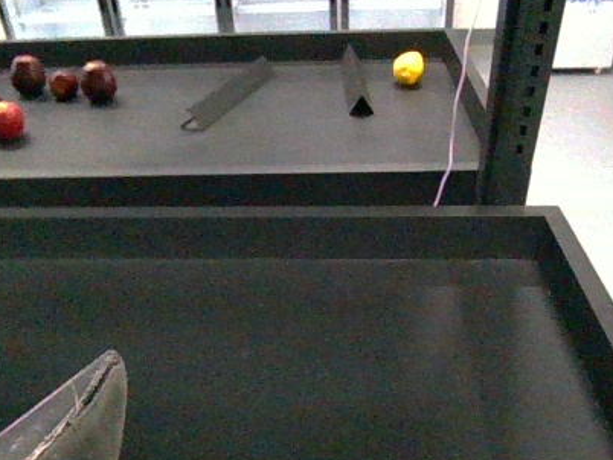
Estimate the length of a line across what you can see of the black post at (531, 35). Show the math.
Physical span ≈ 7.0 cm
Edge pixels: (495, 28), (557, 40)
Span in pixels = √((557 − 495)² + (40 − 28)²) = 63 px
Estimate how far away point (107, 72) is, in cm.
132.4
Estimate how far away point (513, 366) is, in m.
0.665
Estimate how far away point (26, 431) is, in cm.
7.8
